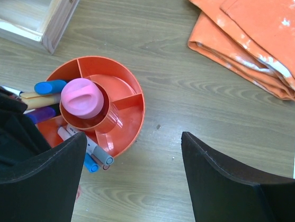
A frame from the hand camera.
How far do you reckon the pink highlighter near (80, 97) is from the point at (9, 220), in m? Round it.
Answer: approximately 0.16 metres
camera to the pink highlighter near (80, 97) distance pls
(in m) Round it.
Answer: approximately 0.21 metres
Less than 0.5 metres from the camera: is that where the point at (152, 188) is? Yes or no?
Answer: yes
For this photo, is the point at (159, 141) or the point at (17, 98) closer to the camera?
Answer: the point at (17, 98)
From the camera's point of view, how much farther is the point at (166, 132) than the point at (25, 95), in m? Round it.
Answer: approximately 0.13 metres
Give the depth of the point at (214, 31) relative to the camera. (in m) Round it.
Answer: approximately 0.38 metres
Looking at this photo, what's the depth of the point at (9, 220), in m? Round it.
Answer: approximately 0.06 metres
